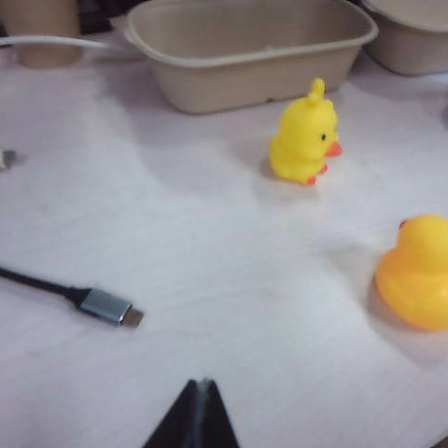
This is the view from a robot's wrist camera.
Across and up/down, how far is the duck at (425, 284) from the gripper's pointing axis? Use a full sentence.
It's 8.9 centimeters right and 3.6 centimeters down in the gripper's frame.
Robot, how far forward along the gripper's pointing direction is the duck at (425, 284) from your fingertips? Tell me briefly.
9.0 centimeters or so.
